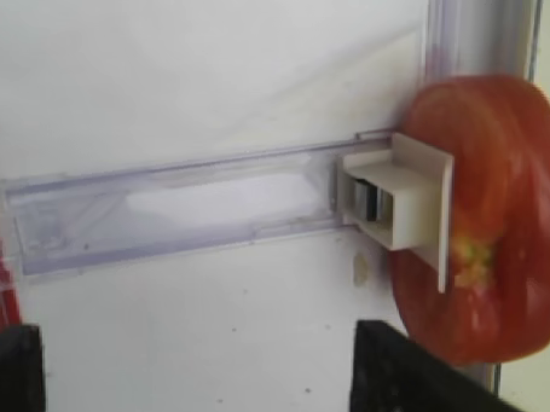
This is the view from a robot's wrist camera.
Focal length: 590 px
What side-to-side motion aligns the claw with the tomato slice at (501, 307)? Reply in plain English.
That's 9.1cm right.
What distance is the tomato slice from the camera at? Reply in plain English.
Roughly 17.8cm from the viewpoint.
